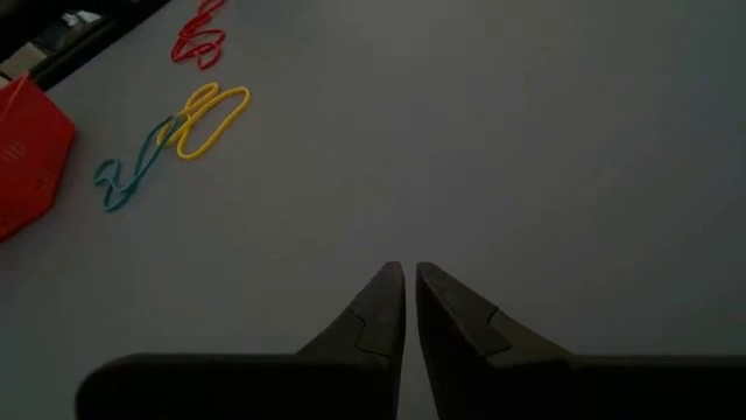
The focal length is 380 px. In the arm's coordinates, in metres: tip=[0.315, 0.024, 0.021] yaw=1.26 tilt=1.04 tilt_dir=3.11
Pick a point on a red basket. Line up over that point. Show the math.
Red basket: pixel (37, 130)
Spot straight below the gripper: (446, 315)
Error right in the picture: about -0.333 m
Error up in the picture: about 0.201 m
Picture right, in the arm's axes = (cos(yaw), sin(yaw)) = (cos(1.26), sin(1.26)) = (0.306, 0.952)
Picture up, in the arm's axes = (-sin(yaw), cos(yaw)) = (-0.952, 0.306)
Move = error right * picture right + error up * picture up = -0.333 * (0.306, 0.952) + 0.201 * (-0.952, 0.306) = (-0.293, -0.256) m
Goal = tip + move = (0.315, 0.024) + (-0.293, -0.256) = (0.022, -0.232) m
Length of the move = sqrt((-0.293)^2 + (-0.256)^2) = 0.389 m
Lined up before moving (within 0.02 m)? 0.389 >= 0.02, so no
